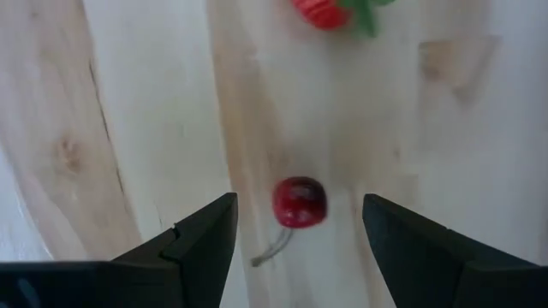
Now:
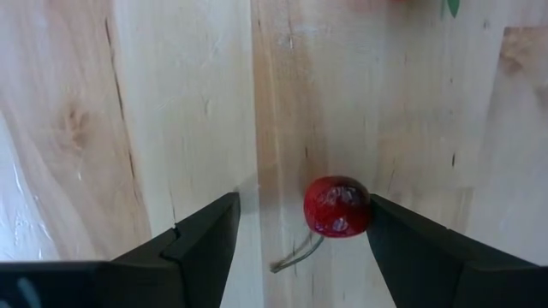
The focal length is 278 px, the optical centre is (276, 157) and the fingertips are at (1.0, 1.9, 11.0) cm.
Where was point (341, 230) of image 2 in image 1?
[305, 222]
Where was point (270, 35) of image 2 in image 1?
[228, 66]
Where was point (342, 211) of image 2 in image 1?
[305, 206]
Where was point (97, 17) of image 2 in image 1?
[82, 62]
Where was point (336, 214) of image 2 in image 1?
[299, 209]
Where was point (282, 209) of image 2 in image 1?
[254, 209]
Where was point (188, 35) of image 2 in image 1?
[161, 71]
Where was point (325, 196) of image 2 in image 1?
[289, 194]
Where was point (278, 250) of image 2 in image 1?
[255, 246]
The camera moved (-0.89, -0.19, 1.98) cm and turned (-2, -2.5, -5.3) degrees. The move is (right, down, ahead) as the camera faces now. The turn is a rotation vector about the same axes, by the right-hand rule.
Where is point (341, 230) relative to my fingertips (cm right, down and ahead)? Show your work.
Match in image 1: (305, 222)
Lens distortion: small
With the camera's turn undone = (305, 222) rotated by (2, 2.5, 5.3) degrees = (311, 215)
Parallax in x = 311 - 341 = -30 px
Pixels from centre = 311 - 276 = 35 px
Depth = (focal length · move right - pixels from centre · move ahead) / parallax = (278 · (-0.89) - 35 · 1.98) / (-30) = (-247.42 - 69.3) / (-30) = -316.72 / (-30) = 10.6 cm
Right of the camera = (x - centre x) · depth / focal length = (341 - 276) · 10.6 / 278 = 2.5 cm
Down from the camera = (y - centre y) · depth / focal length = (230 - 157) · 10.6 / 278 = 2.8 cm
Offset = (right, down, depth) - fingertips = (2.5, 2.8, 10.6) - (1.0, 1.9, 11.0) = (1.5, 0.9, -0.4) cm
Between the fingers? yes
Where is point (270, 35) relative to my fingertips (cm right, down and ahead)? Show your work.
Match in image 1: (228, 66)
Lens distortion: small
With the camera's turn undone = (228, 66) rotated by (2, 2.5, 5.3) degrees = (249, 52)
Parallax in x = 249 - 270 = -21 px
Pixels from centre = 249 - 276 = -27 px
Depth = (focal length · move right - pixels from centre · move ahead) / parallax = (278 · (-0.89) - (-27) · 1.98) / (-21) = (-247.42 - (-53.46)) / (-21) = -193.96 / (-21) = 9.2 cm
Right of the camera = (x - centre x) · depth / focal length = (270 - 276) · 9.2 / 278 = -0.2 cm
Down from the camera = (y - centre y) · depth / focal length = (35 - 157) · 9.2 / 278 = -4.0 cm
Offset = (right, down, depth) - fingertips = (-0.2, -4.0, 9.2) - (1.0, 1.9, 11.0) = (-1.2, -5.9, -1.8) cm
Between the fingers? no
